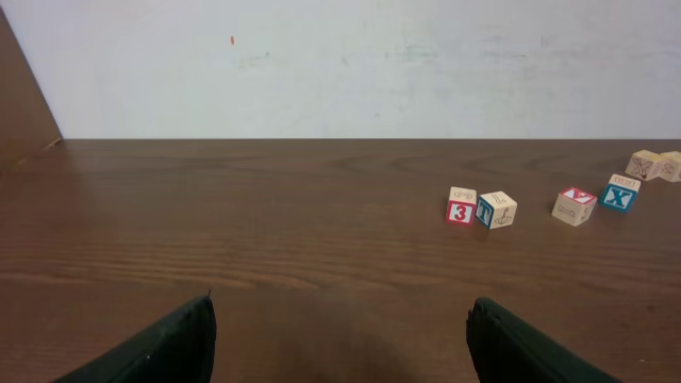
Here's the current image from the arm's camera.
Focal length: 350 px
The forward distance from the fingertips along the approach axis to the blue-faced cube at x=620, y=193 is 29 cm.
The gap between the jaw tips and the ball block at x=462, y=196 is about 33 cm.
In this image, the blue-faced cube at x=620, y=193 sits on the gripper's right.
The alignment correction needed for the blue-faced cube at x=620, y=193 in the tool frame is 33 cm to the right and 11 cm down.
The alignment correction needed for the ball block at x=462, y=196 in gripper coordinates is 13 cm to the right and 10 cm down.
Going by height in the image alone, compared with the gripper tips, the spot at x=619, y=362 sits lower.
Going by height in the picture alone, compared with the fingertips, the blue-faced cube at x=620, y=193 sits higher.
